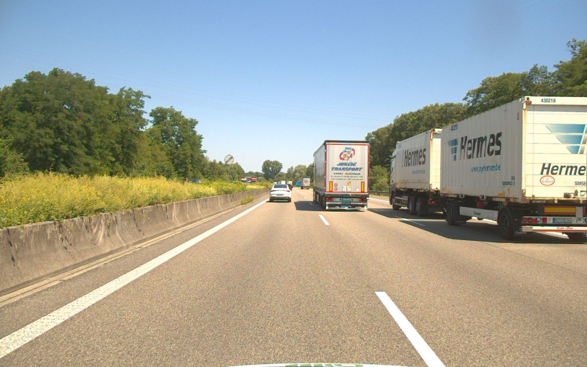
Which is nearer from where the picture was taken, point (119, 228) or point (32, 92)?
point (119, 228)

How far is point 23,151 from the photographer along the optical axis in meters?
56.7

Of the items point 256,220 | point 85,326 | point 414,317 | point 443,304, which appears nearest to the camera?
point 85,326

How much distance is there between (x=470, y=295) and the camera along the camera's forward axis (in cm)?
699

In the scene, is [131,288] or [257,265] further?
[257,265]

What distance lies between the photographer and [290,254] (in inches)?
425

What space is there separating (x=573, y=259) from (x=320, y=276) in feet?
19.3

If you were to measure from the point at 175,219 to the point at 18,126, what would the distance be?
49013mm

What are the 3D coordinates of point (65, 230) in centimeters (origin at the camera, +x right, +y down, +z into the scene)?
(-413, 85, 875)

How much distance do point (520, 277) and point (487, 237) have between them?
6.70 m

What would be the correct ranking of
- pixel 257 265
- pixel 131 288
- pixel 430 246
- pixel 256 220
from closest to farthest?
pixel 131 288 → pixel 257 265 → pixel 430 246 → pixel 256 220

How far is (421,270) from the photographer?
354 inches

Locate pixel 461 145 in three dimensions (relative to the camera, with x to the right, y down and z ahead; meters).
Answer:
(6.03, -1.24, 18.26)

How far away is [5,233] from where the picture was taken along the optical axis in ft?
22.9

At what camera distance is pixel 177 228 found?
1617cm

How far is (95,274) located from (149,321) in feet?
10.7

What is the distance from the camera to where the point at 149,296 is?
6704 mm

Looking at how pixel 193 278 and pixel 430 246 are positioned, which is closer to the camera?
pixel 193 278

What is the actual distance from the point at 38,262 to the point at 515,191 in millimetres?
11835

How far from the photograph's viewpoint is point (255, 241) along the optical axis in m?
13.2

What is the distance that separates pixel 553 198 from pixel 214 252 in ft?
27.5

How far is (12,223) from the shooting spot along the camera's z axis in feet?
23.3

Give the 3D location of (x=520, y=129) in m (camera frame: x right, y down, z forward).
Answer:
(6.15, -1.35, 13.67)
